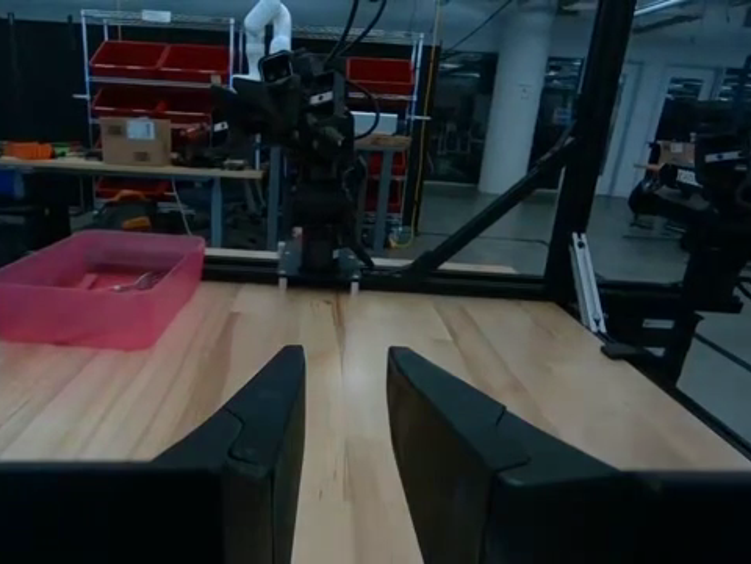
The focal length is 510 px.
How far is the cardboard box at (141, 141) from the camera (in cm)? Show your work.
Physical size: about 34.6 cm
Edge pixels: (102, 141), (169, 141)
Size in the image = 169 - 102 = 67 px
Distance = focal length * physical size / size in the image = 510 * 34.6 / 67 = 263.4 cm
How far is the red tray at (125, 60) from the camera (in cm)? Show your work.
Physical size: about 51.2 cm
Edge pixels: (91, 59), (161, 59)
Size in the image = 161 - 91 = 70 px
Distance = focal length * physical size / size in the image = 510 * 51.2 / 70 = 373.0 cm
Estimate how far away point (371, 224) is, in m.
3.299
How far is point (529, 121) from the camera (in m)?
4.543
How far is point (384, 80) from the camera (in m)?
3.685
